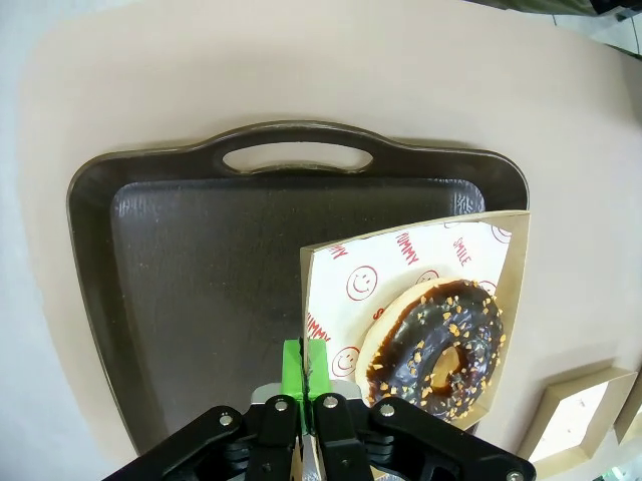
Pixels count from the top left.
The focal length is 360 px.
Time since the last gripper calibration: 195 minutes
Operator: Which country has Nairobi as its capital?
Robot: Kenya
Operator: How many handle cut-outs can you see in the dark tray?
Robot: Just one
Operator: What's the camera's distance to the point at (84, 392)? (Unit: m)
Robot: 0.260
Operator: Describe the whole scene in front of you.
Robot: A dark tray with a handle sits on a pale surface, and my green-tipped gripper is at the edge of a cardboard box over it. The box has a printed paper lining and holds a chocolate-glazed donut with chopped topping. More small cardboard boxes are partly in view on the right.
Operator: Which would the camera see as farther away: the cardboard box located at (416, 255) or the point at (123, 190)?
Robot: point at (123, 190)
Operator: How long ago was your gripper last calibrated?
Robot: 195 minutes ago
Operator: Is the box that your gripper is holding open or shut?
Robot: It is open at the top.
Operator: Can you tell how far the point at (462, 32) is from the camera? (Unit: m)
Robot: 0.197
